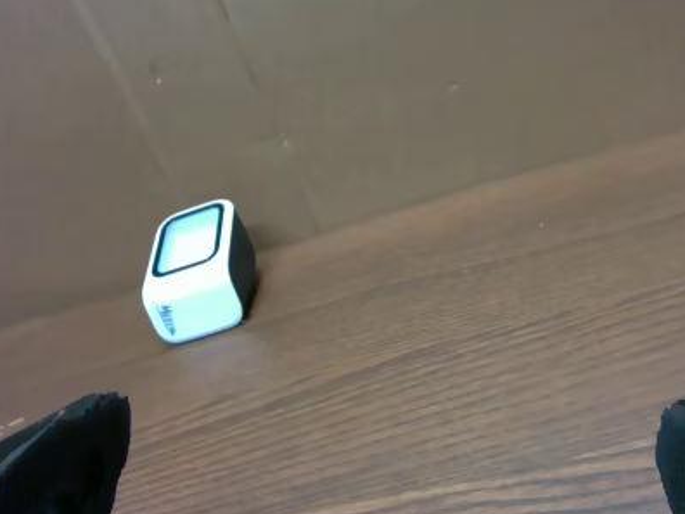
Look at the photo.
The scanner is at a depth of 52.0cm.
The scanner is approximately 11.8cm in width.
